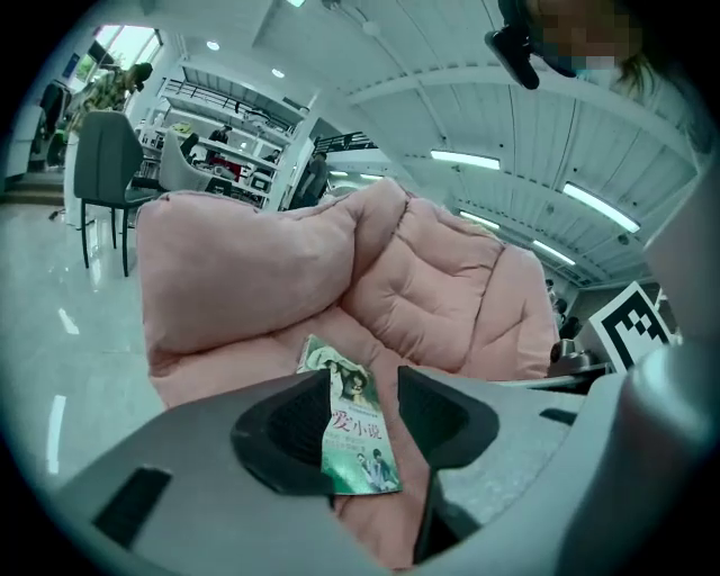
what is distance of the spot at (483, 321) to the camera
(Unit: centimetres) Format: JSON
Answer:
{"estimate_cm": 38.2}
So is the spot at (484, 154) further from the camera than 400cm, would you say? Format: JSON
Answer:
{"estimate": false}
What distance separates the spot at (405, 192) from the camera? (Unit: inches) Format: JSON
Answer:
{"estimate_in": 22.0}
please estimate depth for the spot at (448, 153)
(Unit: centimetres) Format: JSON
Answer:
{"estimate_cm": 213.7}
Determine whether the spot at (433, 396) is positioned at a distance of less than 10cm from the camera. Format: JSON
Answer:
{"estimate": true}
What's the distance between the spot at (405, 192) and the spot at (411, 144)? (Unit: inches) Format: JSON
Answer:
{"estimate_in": 142.3}
